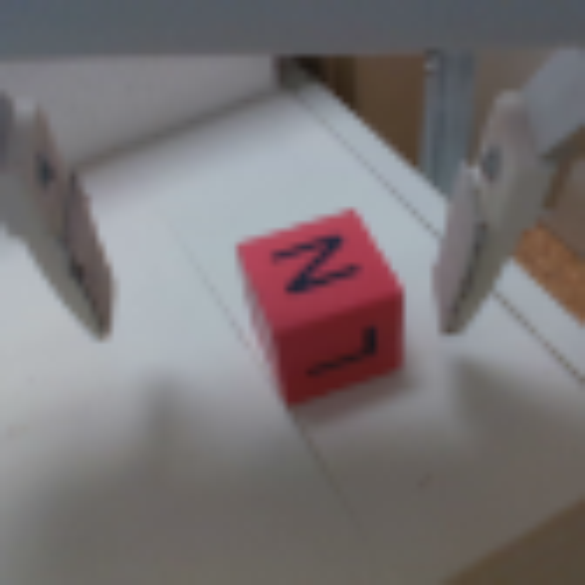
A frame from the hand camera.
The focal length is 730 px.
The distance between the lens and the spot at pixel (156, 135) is 0.282 m.
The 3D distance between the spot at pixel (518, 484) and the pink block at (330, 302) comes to 0.065 m.
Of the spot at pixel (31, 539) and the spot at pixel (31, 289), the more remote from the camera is the spot at pixel (31, 289).
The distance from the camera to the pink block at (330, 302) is 0.178 m.
